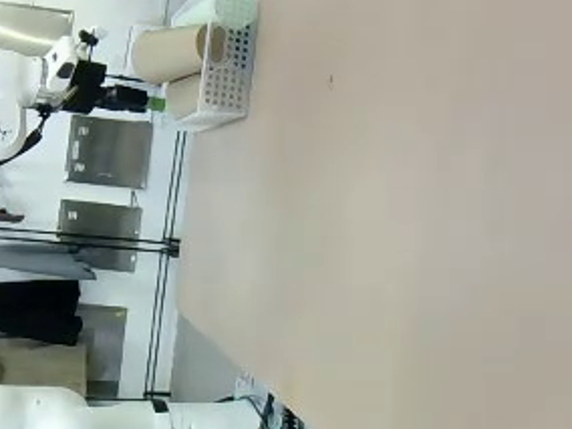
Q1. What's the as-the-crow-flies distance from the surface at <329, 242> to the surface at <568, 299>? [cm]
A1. 35 centimeters

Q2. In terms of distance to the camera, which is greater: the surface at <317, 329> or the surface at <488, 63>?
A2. The surface at <317, 329>

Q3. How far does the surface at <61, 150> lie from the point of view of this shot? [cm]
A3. 427 centimeters

